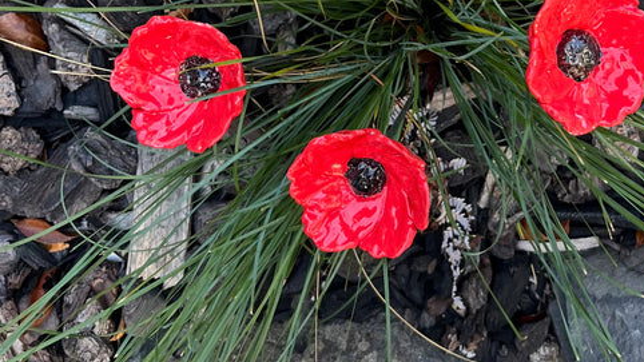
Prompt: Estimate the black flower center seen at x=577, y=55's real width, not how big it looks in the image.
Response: ~27 mm

